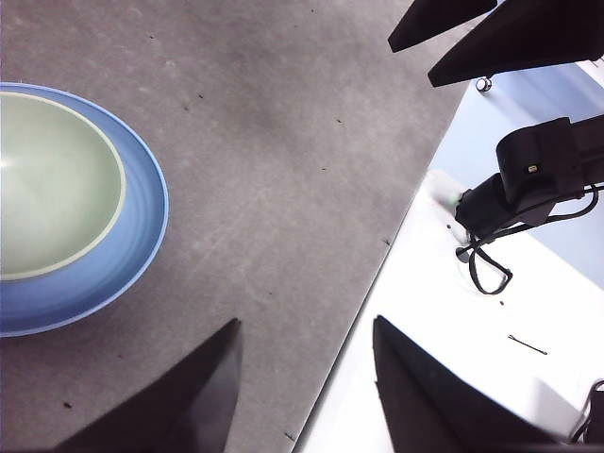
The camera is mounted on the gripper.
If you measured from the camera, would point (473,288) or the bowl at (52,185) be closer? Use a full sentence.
Looking at point (473,288) and the bowl at (52,185), the camera sits closer to the bowl at (52,185).
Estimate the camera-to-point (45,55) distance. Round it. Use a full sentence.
In camera coordinates, point (45,55) has a depth of 15 in.
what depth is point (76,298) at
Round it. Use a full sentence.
Point (76,298) appears at a camera distance of 11 in.
